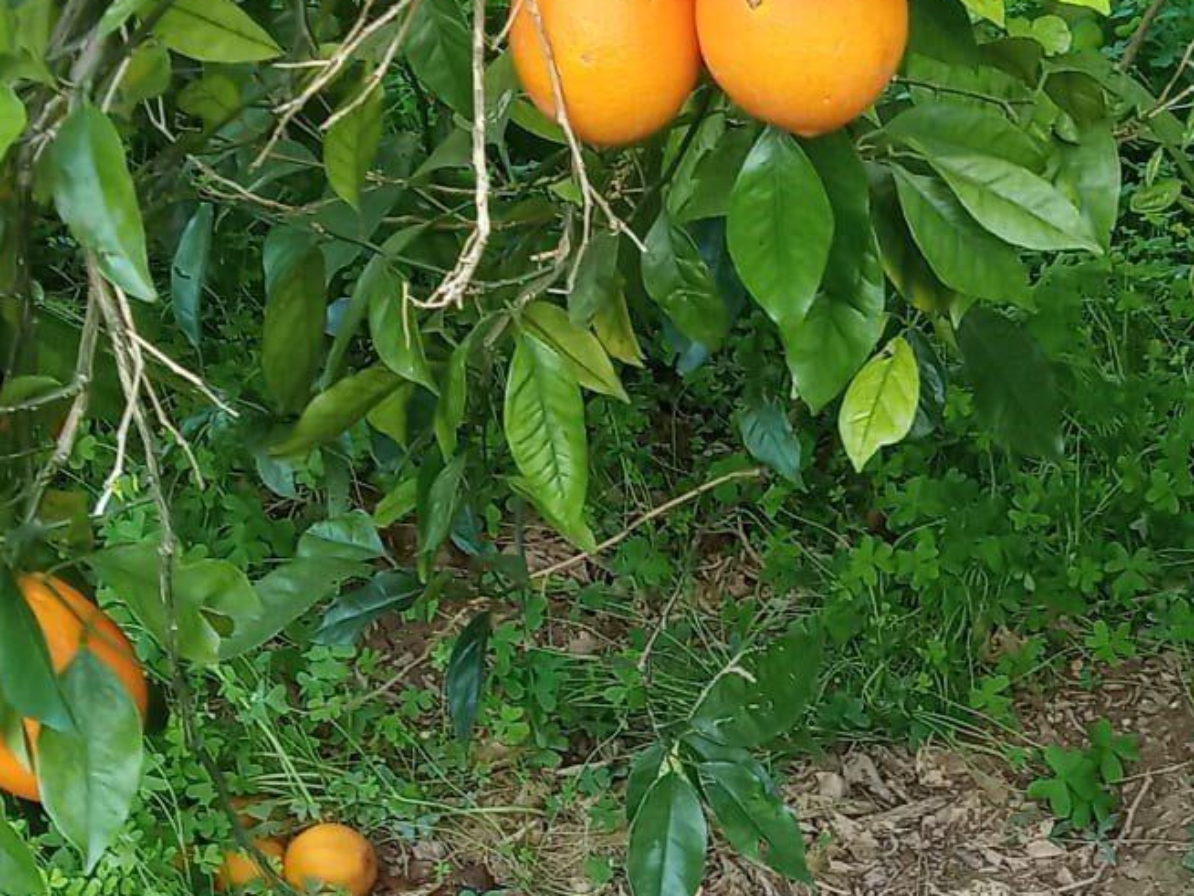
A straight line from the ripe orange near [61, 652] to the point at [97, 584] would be 3.9 cm long.
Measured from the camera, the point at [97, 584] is 103.7 cm away.
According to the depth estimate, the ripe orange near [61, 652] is 100.8 cm from the camera.
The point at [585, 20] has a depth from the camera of 100.1 cm.
